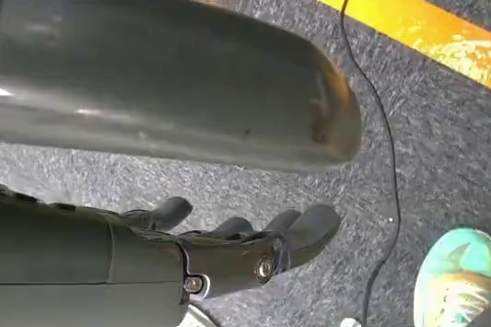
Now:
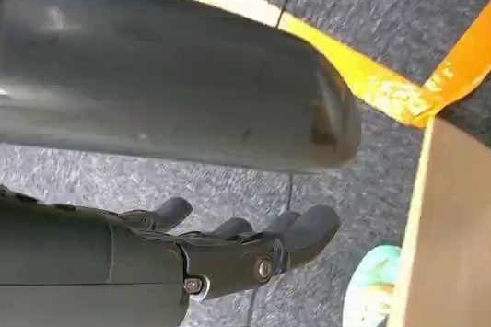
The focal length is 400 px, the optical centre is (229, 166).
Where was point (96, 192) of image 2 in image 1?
[137, 173]
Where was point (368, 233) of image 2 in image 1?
[442, 214]
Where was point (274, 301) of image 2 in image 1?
[331, 285]
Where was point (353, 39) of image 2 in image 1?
out of view
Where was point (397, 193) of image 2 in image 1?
[480, 170]
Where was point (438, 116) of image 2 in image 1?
out of view
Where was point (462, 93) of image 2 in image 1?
out of view
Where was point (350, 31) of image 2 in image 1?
out of view
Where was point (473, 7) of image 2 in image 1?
out of view
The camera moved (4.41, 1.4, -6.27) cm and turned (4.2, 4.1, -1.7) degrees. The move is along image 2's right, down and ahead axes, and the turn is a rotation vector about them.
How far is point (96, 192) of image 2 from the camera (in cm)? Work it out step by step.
In image 1: (137, 173)
Lens distortion: small
Corrected for the turn = (137, 173) rotated by (-4.2, -4.1, 1.7) degrees = (105, 200)
Shift in x = 105 - 96 = 9 px, too small to triangulate
Estimated depth ≈ 100.3 cm
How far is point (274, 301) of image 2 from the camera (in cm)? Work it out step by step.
In image 1: (331, 285)
Lens distortion: small
Corrected for the turn = (331, 285) rotated by (-4.2, -4.1, 1.7) degrees = (299, 318)
Shift in x = 299 - 274 = 25 px
Pixels from centre = 299 - 229 = 70 px
Depth = (focal length * move right - pixels from centre * move ahead) / shift = (400 * 4.41 - 70 * (-6.27)) / 25 = (1764 - (-438.9)) / 25 = 2202.9 / 25 = 88.1 cm
